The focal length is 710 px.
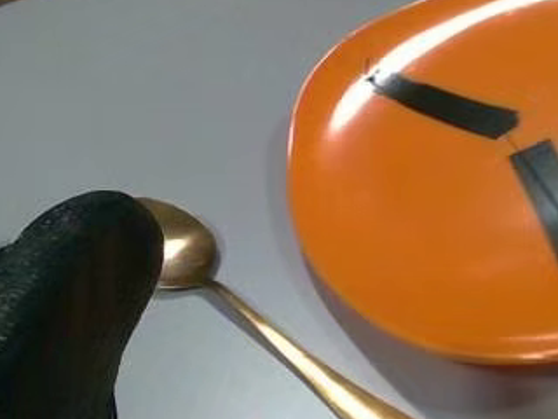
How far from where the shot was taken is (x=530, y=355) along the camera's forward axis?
0.207 metres

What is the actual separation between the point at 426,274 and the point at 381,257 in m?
0.019

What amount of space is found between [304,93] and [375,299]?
130 millimetres

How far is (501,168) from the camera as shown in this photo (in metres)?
0.286

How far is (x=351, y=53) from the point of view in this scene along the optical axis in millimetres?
358

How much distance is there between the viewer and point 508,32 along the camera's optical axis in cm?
34.2

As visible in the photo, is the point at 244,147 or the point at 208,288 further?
the point at 244,147

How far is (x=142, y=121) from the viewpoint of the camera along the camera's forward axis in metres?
0.444

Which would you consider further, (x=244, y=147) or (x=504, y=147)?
(x=244, y=147)

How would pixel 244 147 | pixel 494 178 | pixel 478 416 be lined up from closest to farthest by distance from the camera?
pixel 478 416 → pixel 494 178 → pixel 244 147

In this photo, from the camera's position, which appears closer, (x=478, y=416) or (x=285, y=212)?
(x=478, y=416)

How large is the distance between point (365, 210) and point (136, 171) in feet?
0.516

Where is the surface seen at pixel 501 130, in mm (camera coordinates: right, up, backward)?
(97, 35, -302)

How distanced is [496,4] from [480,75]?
52 mm

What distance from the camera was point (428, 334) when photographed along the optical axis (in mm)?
229

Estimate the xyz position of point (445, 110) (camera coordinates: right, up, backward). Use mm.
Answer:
(78, 46, -325)

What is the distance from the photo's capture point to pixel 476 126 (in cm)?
31.0

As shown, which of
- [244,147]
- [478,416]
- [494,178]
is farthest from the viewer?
[244,147]

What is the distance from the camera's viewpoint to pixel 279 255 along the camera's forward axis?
1.013ft

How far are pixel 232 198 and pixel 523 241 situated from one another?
0.150m

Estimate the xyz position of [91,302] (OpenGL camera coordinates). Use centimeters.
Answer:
(-2.1, -1.1, -8.2)

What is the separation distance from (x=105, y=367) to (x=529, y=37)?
0.303 meters

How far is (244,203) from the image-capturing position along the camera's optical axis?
1.132ft
